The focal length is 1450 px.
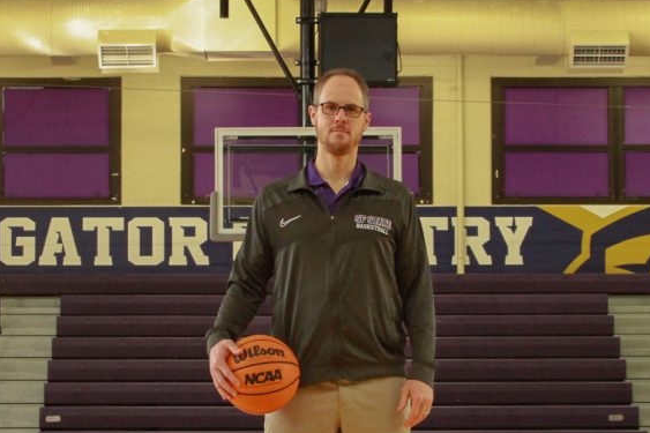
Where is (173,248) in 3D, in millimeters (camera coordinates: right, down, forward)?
(-1457, 312, 13974)

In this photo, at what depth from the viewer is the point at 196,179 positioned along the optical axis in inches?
553

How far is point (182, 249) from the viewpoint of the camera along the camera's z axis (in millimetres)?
13973

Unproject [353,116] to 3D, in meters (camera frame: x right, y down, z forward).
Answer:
(0.07, -0.25, 3.61)

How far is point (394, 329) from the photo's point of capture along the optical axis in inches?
141

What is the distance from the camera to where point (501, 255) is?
14.0 meters

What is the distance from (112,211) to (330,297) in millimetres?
10719

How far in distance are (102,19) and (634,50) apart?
4514mm

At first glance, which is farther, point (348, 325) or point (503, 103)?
point (503, 103)

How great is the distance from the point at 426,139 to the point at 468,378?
2984 millimetres

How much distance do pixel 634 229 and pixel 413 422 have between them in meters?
10.9

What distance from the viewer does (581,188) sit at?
14.1 m

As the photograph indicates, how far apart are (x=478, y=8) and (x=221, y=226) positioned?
331 cm

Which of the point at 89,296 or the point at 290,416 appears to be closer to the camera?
the point at 290,416

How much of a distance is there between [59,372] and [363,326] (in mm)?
9003

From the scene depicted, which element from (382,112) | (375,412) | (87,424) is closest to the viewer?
(375,412)

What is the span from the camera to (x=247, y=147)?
10.8m

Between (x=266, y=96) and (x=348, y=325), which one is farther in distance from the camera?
(x=266, y=96)

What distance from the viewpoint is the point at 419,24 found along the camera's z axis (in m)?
12.2

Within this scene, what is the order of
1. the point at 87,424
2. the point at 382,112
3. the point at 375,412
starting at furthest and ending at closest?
the point at 382,112
the point at 87,424
the point at 375,412

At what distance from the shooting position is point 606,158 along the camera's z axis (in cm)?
1408

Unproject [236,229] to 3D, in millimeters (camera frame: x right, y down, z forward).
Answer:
(-628, 91, 10260)

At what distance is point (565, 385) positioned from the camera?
11782 mm
